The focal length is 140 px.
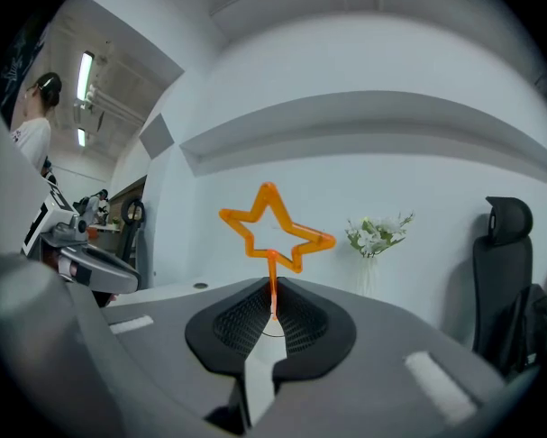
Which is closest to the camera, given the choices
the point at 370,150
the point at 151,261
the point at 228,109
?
the point at 370,150

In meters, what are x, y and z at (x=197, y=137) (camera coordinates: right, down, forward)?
(-0.387, -0.413, 0.574)

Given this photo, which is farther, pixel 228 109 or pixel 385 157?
pixel 228 109

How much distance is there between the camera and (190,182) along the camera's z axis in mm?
718

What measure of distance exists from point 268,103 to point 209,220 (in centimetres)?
59.4

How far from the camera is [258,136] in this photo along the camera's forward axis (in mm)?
583

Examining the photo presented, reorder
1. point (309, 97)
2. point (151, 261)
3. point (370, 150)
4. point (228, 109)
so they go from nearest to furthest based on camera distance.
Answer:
point (309, 97) → point (370, 150) → point (228, 109) → point (151, 261)

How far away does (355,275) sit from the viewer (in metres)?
0.400

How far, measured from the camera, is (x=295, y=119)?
46.1 cm

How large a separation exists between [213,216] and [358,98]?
0.783 meters

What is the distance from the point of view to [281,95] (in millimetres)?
386

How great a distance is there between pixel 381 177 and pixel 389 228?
238mm

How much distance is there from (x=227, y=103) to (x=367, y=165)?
662 mm

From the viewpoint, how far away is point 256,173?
0.580 m

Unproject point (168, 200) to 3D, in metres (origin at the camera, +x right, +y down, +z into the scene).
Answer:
(-0.552, -0.092, 0.604)

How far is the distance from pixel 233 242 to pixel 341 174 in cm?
52.1

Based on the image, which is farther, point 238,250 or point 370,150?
point 238,250

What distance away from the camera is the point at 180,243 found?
671 millimetres

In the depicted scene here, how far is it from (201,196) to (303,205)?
565 mm

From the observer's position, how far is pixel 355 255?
1.336 ft

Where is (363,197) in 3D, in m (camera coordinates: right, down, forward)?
(0.306, -0.070, 0.410)

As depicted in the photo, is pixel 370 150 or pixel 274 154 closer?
pixel 370 150

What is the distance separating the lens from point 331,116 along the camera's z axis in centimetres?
42.2
